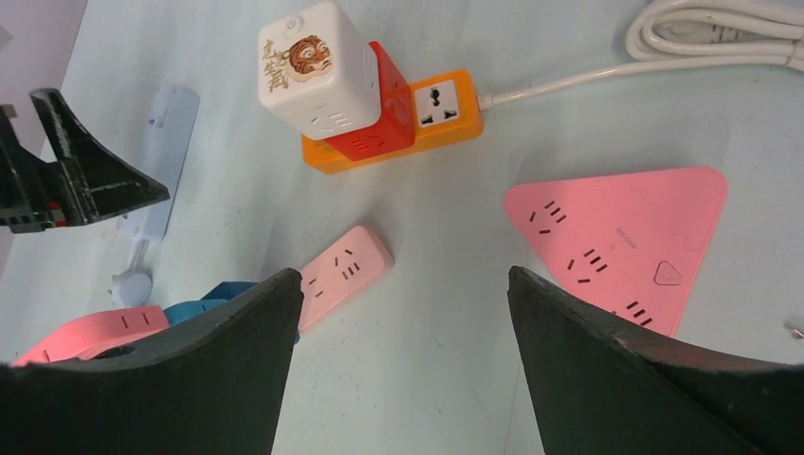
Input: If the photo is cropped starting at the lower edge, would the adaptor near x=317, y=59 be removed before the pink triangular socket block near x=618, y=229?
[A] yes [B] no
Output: B
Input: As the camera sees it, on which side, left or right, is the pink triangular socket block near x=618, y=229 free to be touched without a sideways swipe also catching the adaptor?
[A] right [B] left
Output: A
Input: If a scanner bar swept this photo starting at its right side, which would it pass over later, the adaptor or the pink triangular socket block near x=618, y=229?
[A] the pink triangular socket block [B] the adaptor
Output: B
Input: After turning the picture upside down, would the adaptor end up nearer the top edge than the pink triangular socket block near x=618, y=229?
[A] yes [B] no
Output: B
